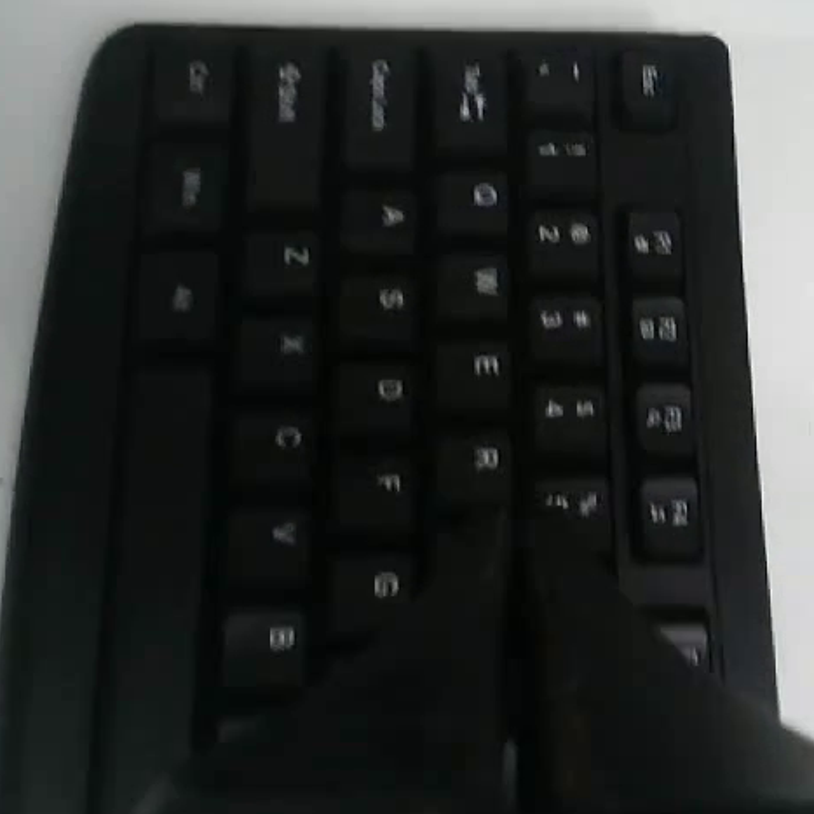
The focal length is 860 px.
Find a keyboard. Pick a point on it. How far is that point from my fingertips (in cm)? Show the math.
Where the fingertips would meet: pixel (517, 613), depth ≈ 12.0 cm
Keyboard: pixel (386, 286), depth ≈ 17.1 cm
Forward = object depth − fingertip depth = 17.1 − 12.0 = 5.1 cm
Right of the fingertips ≈ -2.6 cm
Down from the fingertips ≈ -5.1 cm
Distance = √(forward² + right² + down²) = √(5.1² + (-2.6)² + (-5.1)²) = 7.7 cm
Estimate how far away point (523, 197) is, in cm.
17.9
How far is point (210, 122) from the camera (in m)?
0.177
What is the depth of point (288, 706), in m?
0.154
